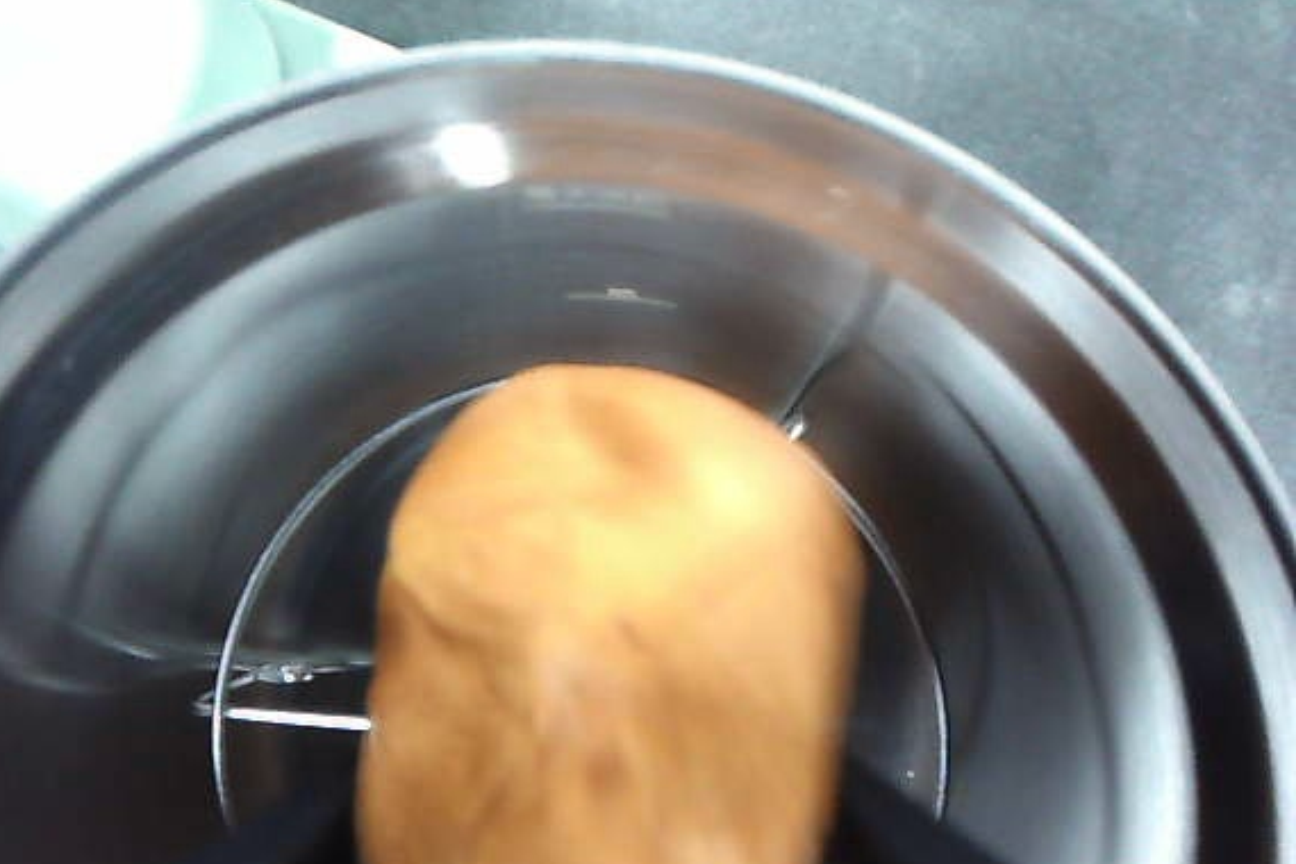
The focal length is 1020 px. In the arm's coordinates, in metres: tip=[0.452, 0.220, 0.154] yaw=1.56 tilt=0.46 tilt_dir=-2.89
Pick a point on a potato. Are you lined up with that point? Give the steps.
Potato: pixel (603, 717)
Spot straight below the gripper: (595, 777)
Offset right in the picture ≈ 0.005 m
Offset up in the picture ≈ 0.011 m
Picture right, in the arm's axes = (cos(yaw), sin(yaw)) = (cos(1.56), sin(1.56)) = (0.011, 1.000)
Picture up, in the arm's axes = (-sin(yaw), cos(yaw)) = (-1.000, 0.011)
Move = offset right * picture right + offset up * picture up = 0.005 * (0.011, 1.000) + 0.011 * (-1.000, 0.011) = (-0.011, 0.005) m
New position = tip + move = (0.452, 0.220) + (-0.011, 0.005) = (0.441, 0.225) m
Distance to move = sqrt((-0.011)^2 + 0.005^2) = 0.012 m
Lined up (within 0.02 m)? 0.012 < 0.02, so yes
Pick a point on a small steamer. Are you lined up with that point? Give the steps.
Small steamer: pixel (1115, 560)
Spot straight below the gripper: (595, 777)
Offset right in the picture ≈ 0.056 m
Offset up in the picture ≈ 0.026 m
Picture right, in the arm's axes = (cos(yaw), sin(yaw)) = (cos(1.56), sin(1.56)) = (0.011, 1.000)
Picture up, in the arm's axes = (-sin(yaw), cos(yaw)) = (-1.000, 0.011)
Move = offset right * picture right + offset up * picture up = 0.056 * (0.011, 1.000) + 0.026 * (-1.000, 0.011) = (-0.025, 0.056) m
New position = tip + move = (0.452, 0.220) + (-0.025, 0.056) = (0.427, 0.276) m
Distance to move = sqrt((-0.025)^2 + 0.056^2) = 0.061 m
Lined up (within 0.02 m)? 0.061 >= 0.02, so no
